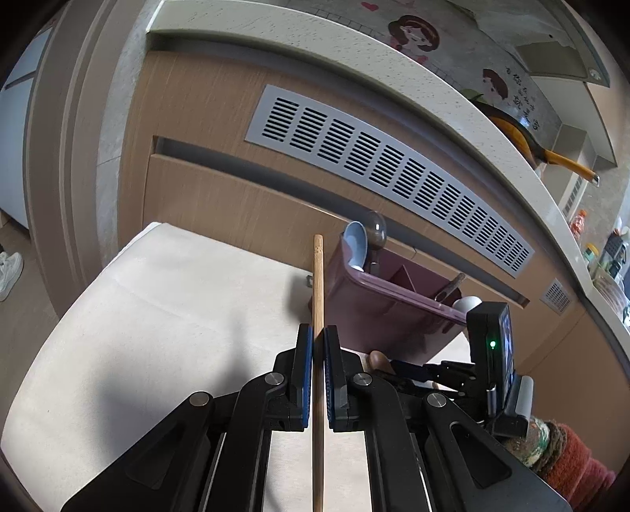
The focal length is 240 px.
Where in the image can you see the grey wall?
(465, 51)

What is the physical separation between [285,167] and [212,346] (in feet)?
0.736

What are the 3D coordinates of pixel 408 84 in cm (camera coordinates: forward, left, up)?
(20.6, -10.6, 21.0)

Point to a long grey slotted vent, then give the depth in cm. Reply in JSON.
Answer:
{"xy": [386, 173], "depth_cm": 29.3}

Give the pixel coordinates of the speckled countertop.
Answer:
(354, 55)

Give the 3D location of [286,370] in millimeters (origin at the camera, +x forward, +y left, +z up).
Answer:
(85, 11, -39)

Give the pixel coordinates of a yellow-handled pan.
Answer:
(551,154)

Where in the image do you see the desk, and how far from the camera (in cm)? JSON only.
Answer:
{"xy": [158, 315], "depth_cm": 19.0}

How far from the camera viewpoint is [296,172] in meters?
0.292

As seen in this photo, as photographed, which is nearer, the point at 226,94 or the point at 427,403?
the point at 427,403

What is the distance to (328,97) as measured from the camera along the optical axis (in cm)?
23.9

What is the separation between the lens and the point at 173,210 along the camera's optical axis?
31.2 cm

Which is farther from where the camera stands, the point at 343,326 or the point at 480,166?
the point at 480,166

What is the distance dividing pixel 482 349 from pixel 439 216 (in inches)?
9.53

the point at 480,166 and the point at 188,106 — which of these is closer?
the point at 188,106

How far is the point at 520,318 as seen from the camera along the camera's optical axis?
48.2 centimetres

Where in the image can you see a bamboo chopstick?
[318,284]

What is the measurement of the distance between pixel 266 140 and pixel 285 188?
0.073m

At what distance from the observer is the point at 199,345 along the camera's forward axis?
0.192 m

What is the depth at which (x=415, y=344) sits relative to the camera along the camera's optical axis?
0.262 m

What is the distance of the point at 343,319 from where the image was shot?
0.241 meters

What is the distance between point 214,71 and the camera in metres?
0.208

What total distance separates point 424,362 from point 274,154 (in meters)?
0.336
